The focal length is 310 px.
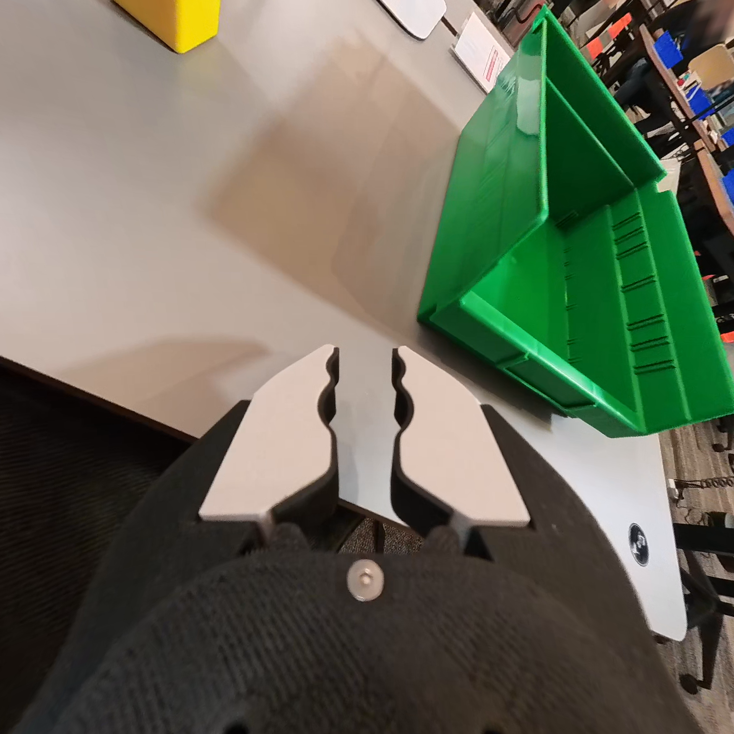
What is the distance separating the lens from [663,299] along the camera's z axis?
0.27 meters

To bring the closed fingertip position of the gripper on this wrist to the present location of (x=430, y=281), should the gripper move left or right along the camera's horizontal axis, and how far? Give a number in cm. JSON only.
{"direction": "right", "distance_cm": 4.7}

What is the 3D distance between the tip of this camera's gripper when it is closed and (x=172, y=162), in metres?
0.14

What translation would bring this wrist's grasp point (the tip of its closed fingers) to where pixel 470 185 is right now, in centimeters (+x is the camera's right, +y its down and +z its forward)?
(7.9, -13.2, 9.0)

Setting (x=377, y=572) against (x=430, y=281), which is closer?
(x=377, y=572)

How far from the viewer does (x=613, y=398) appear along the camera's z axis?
0.745 ft

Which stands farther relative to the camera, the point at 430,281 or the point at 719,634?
the point at 719,634

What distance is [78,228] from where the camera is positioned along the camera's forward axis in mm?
132

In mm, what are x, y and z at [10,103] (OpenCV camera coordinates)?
(-153, -113, 132)

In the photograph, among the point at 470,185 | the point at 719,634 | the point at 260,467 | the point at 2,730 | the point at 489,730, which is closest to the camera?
the point at 489,730

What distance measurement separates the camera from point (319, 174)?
0.700 ft

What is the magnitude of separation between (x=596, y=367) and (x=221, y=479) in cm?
32.6

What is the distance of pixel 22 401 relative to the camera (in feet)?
0.39

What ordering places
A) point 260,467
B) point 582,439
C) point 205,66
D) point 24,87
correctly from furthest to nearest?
point 582,439
point 205,66
point 24,87
point 260,467

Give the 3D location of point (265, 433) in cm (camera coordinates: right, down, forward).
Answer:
(-2.7, 1.8, 8.3)

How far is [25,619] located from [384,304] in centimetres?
21.5

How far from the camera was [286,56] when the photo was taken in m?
0.23

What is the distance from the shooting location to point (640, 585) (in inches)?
10.44

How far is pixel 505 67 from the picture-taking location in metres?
0.28

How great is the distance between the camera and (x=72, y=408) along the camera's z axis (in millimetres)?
128

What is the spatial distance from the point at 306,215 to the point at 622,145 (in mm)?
349

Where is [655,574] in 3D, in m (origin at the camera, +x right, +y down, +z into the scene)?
(0.263, 0.190, 0.282)

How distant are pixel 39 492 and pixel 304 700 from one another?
141mm

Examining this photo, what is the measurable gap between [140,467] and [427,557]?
14.0 centimetres

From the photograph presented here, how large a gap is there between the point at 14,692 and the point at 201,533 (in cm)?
13.7

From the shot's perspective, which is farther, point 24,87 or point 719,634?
point 719,634

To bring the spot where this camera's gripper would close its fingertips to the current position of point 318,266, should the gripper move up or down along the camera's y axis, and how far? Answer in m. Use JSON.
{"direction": "up", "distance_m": 0.055}
